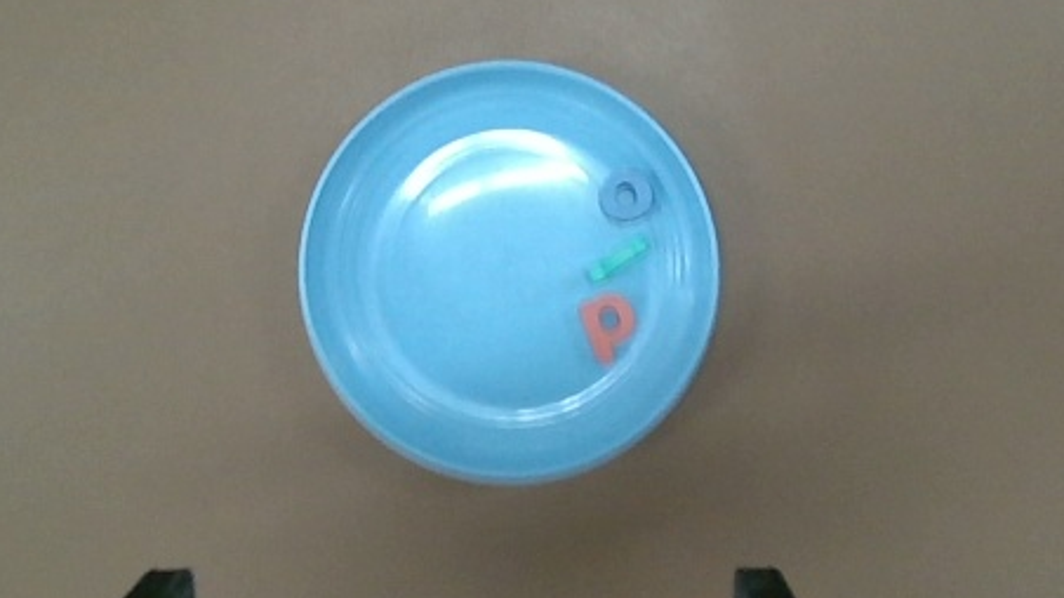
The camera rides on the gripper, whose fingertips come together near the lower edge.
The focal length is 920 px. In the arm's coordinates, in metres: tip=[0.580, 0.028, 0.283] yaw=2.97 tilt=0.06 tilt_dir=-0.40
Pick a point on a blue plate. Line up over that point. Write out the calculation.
Blue plate: pixel (424, 304)
Where the gripper would land: (539, 327)
Error right in the picture ≈ -0.056 m
Error up in the picture ≈ 0.012 m
Picture right, in the arm's axes = (cos(yaw), sin(yaw)) = (cos(2.97), sin(2.97)) = (-0.985, 0.171)
Picture up, in the arm's axes = (-sin(yaw), cos(yaw)) = (-0.171, -0.985)
Move = error right × picture right + error up × picture up = -0.056 × (-0.985, 0.171) + 0.012 × (-0.171, -0.985) = (0.053, -0.021) m
Goal = tip + move = (0.580, 0.028) + (0.053, -0.021) = (0.633, 0.007) m
Distance to move = √(0.053² + (-0.021)²) = 0.057 m
Lined up before moving (within 0.02 m)? 0.057 ≥ 0.02, so no
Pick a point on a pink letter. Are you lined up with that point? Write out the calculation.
Pink letter: pixel (603, 326)
Where the gripper would land: (539, 327)
Error right in the picture ≈ 0.031 m
Error up in the picture ≈ 0.000 m
Picture right, in the arm's axes = (cos(yaw), sin(yaw)) = (cos(2.97), sin(2.97)) = (-0.985, 0.171)
Picture up, in the arm's axes = (-sin(yaw), cos(yaw)) = (-0.171, -0.985)
Move = error right × picture right + error up × picture up = 0.031 × (-0.985, 0.171) + 0.000 × (-0.171, -0.985) = (-0.031, 0.005) m
Goal = tip + move = (0.580, 0.028) + (-0.031, 0.005) = (0.549, 0.033) m
Distance to move = √((-0.031)² + 0.005²) = 0.031 m
Lined up (within 0.02 m)? 0.031 ≥ 0.02, so no
